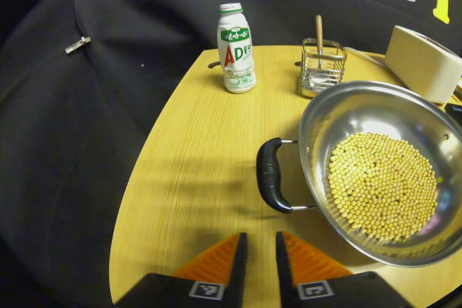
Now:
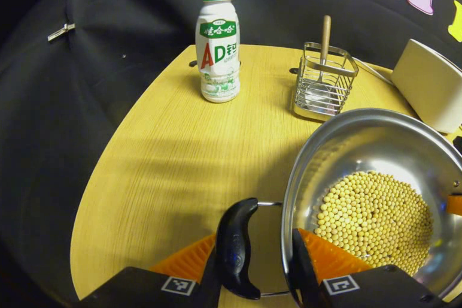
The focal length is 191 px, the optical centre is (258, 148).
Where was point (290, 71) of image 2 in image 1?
[295, 64]
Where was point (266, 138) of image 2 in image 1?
[283, 116]
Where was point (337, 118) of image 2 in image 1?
[328, 90]
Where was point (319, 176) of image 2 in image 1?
[323, 135]
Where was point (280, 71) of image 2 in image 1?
[286, 64]
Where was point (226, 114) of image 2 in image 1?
[248, 100]
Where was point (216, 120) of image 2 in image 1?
[240, 106]
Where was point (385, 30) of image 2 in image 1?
[375, 20]
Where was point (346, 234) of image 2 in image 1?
[354, 180]
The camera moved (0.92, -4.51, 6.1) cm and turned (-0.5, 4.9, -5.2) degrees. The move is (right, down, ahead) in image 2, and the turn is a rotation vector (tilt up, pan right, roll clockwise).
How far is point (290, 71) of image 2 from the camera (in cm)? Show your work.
Same point in image 1: (295, 64)
Lens distortion: too large to triangulate
Depth ≈ 37.3 cm
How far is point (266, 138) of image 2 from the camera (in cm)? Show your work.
Same point in image 1: (283, 116)
Lens distortion: too large to triangulate
Depth ≈ 24.5 cm
